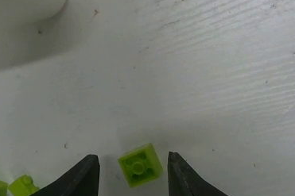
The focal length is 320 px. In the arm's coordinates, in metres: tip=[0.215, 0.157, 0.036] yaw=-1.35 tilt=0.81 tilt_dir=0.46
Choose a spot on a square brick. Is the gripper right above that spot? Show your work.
Square brick: pixel (141, 166)
Spot straight below the gripper: (135, 158)
Offset right in the picture: about 0.002 m
Offset up in the picture: about -0.004 m
Picture right, in the arm's axes = (cos(yaw), sin(yaw)) = (cos(-1.35), sin(-1.35)) = (0.219, -0.976)
Picture up, in the arm's axes = (-sin(yaw), cos(yaw)) = (0.976, 0.219)
Move = offset right * picture right + offset up * picture up = 0.002 * (0.219, -0.976) + (-0.004) * (0.976, 0.219) = (-0.003, -0.003) m
Target = tip + move = (0.215, 0.157) + (-0.003, -0.003) = (0.212, 0.154) m
Length of the move = sqrt((-0.003)^2 + (-0.003)^2) = 0.004 m
Lined up (within 0.02 m)? 0.004 < 0.02, so yes
